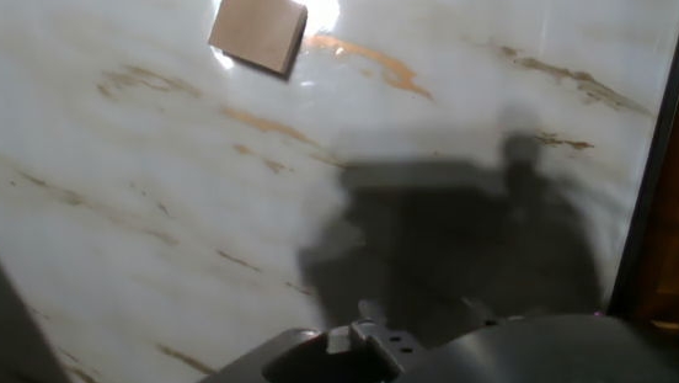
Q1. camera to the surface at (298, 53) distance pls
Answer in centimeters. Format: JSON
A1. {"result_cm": 40.2}

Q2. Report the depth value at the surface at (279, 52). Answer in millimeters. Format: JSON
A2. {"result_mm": 355}

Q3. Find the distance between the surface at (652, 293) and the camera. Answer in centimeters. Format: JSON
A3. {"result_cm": 42.8}

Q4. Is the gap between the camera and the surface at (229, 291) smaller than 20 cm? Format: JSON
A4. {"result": false}

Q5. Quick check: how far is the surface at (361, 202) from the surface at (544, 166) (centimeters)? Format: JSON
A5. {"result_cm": 14.1}

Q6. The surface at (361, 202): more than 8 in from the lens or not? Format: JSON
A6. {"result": true}

